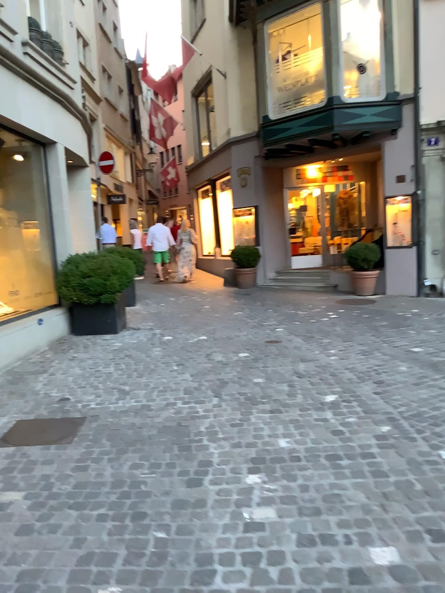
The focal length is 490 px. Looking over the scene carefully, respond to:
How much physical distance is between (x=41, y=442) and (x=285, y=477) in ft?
5.32

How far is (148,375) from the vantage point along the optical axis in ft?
15.4

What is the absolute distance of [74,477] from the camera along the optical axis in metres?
2.73

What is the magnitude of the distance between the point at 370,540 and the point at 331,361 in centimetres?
299

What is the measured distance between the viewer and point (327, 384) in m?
4.24

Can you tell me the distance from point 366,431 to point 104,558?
1876 millimetres

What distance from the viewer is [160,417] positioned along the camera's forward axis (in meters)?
3.60

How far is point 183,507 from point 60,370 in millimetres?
2872

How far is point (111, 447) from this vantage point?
3121 millimetres

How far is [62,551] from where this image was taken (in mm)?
2047

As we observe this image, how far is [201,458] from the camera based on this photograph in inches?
115

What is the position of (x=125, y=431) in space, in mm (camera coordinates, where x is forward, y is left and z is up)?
(3373, 660, -966)

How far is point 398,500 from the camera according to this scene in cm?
237

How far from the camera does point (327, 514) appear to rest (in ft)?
7.45

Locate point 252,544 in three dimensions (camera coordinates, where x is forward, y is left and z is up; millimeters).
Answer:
(2066, -131, -1068)

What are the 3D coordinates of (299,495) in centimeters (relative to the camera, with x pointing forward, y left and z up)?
(245, -39, -102)
